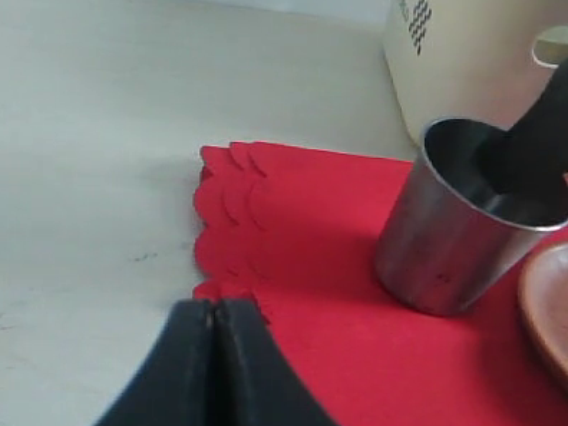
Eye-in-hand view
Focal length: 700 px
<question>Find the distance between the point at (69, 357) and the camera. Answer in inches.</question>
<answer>about 12.1 in</answer>
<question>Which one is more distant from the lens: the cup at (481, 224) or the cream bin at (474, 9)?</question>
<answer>the cream bin</answer>
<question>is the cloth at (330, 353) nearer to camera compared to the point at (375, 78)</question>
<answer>yes</answer>
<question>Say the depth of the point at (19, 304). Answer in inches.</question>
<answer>about 12.8 in</answer>
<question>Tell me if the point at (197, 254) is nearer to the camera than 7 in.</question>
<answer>no</answer>
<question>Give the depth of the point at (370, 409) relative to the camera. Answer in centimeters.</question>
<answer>about 30.6 cm</answer>
